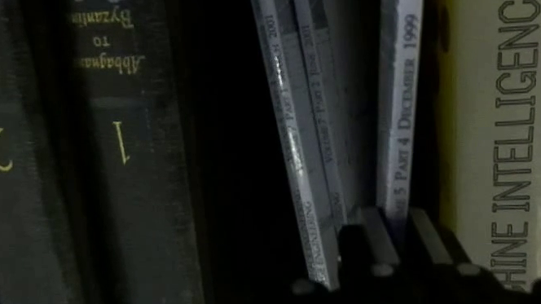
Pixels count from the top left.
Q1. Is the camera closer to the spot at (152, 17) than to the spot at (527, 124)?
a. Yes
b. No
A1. a

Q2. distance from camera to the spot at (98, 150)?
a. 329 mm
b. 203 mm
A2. b

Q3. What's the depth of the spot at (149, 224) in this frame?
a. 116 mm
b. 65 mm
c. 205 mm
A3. c

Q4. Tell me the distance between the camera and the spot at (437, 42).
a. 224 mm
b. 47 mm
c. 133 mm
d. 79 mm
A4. a

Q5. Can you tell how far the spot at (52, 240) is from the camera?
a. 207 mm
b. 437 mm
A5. a

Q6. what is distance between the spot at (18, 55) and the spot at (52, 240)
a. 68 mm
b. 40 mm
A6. a

